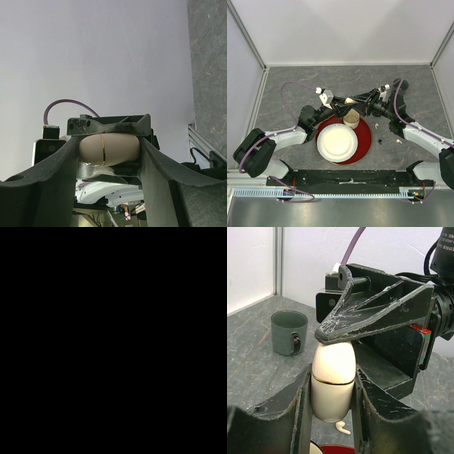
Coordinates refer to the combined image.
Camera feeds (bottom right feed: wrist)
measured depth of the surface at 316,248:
726 mm
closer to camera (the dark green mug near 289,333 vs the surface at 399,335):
The surface at 399,335
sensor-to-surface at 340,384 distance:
106 mm
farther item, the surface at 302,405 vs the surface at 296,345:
The surface at 296,345
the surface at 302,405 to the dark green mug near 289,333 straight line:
420 mm
